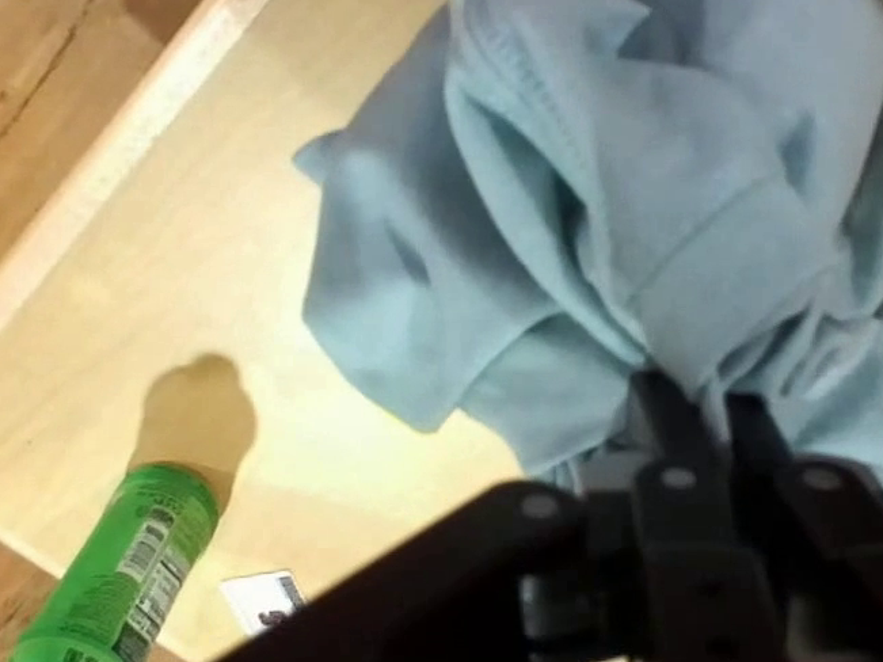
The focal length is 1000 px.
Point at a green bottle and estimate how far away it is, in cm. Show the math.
Pixel: (113, 608)
Endpoints: (43, 605), (146, 657)
Size in the image = √((146 - 43)² + (657 - 605)²) = 115 px
Real size ≈ 6.1 cm
Depth = focal length × real size / size in the image = 1000 × 6.1 / 115 = 53.0 cm
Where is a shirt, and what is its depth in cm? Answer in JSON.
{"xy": [703, 166], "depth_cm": 15.6}
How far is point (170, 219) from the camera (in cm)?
54.8
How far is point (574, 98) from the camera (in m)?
0.15
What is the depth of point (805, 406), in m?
0.17
